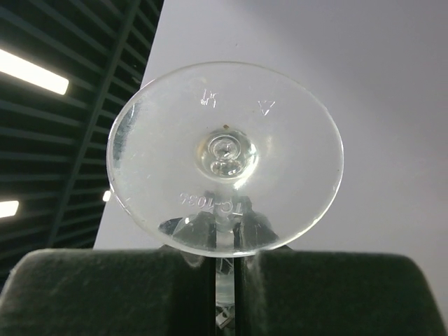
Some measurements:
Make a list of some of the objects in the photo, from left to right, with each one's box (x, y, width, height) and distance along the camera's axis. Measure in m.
- white ceiling light: [0, 49, 69, 45]; 1.560 m
- white ceiling light: [0, 200, 19, 18]; 1.876 m

